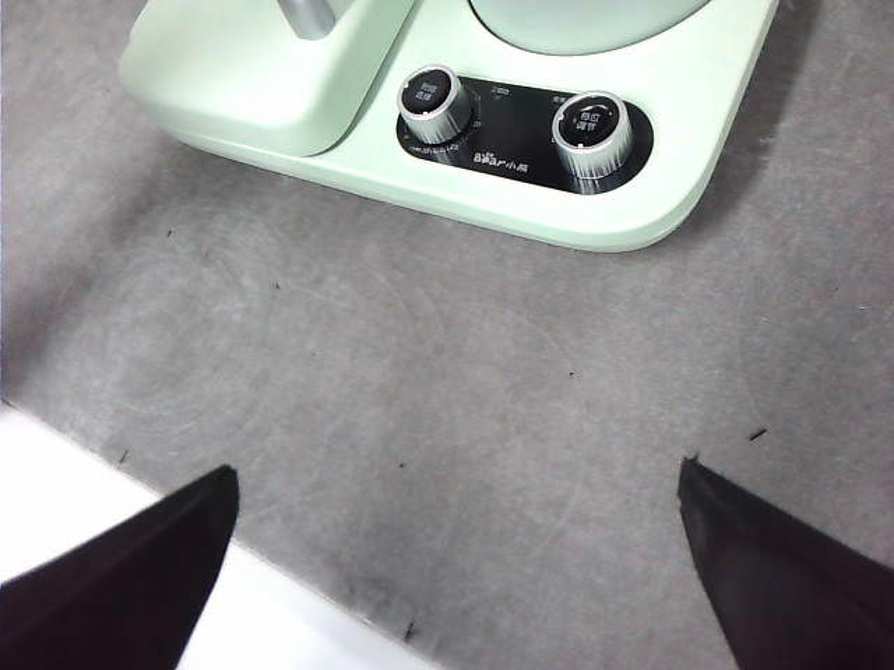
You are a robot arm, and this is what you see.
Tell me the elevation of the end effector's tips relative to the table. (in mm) 190
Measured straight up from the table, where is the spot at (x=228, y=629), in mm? 0
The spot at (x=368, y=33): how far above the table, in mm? 76
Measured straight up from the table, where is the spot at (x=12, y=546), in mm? 0
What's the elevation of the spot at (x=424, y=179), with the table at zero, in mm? 55
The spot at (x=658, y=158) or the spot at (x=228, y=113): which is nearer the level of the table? spot at (x=658, y=158)
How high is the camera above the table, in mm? 309
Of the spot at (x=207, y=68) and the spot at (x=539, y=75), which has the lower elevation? spot at (x=539, y=75)
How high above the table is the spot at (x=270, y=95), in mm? 86
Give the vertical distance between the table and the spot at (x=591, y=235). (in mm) 50
